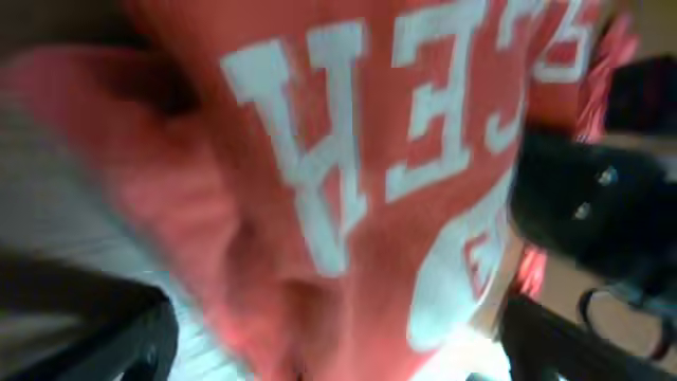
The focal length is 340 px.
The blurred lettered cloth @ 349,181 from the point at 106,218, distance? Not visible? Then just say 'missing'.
about 2 in
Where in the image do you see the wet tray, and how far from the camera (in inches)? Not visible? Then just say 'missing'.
missing
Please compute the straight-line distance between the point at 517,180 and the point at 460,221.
about 3 in
